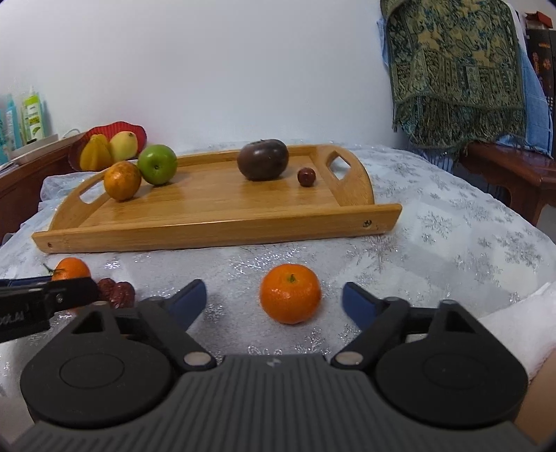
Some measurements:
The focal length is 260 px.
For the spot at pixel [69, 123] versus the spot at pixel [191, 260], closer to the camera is the spot at pixel [191, 260].
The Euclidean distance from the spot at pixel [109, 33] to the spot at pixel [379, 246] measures 90 cm.
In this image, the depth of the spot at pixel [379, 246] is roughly 21 cm.
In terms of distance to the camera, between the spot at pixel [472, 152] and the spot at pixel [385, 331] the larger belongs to the spot at pixel [472, 152].
